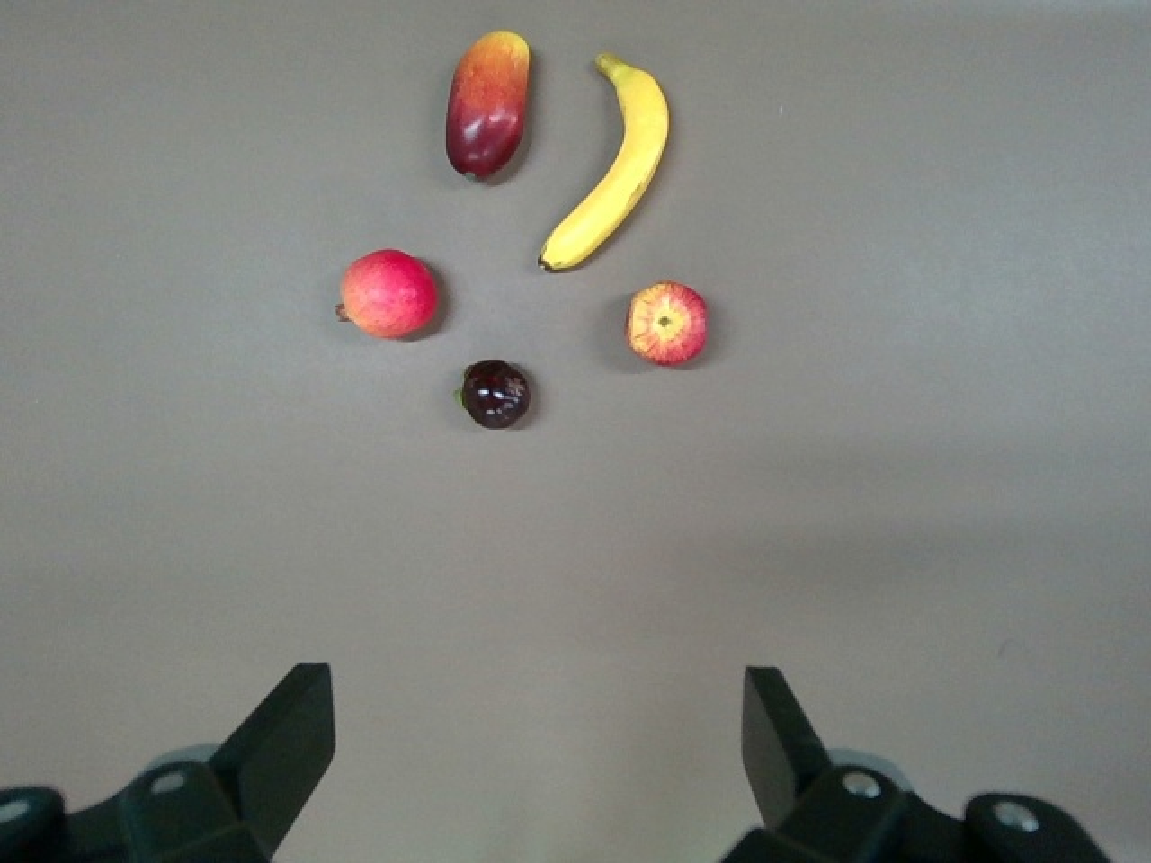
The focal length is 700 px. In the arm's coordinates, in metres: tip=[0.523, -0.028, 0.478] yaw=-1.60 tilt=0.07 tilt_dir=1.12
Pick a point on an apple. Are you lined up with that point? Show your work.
Apple: at (668, 324)
Where the gripper would land: (605, 475)
Offset right in the picture ~ 0.056 m
Offset up in the picture ~ 0.130 m
Picture right, in the arm's axes = (cos(yaw), sin(yaw)) = (cos(-1.60), sin(-1.60)) = (-0.029, -1.000)
Picture up, in the arm's axes = (-sin(yaw), cos(yaw)) = (1.000, -0.029)
Move = offset right * picture right + offset up * picture up = 0.056 * (-0.029, -1.000) + 0.130 * (1.000, -0.029) = (0.128, -0.060) m
Goal = tip + move = (0.523, -0.028) + (0.128, -0.060) = (0.651, -0.088) m
Distance to move = sqrt(0.128**2 + (-0.060)**2) = 0.141 m
Lined up (within 0.02 m)? 0.141 >= 0.02, so no
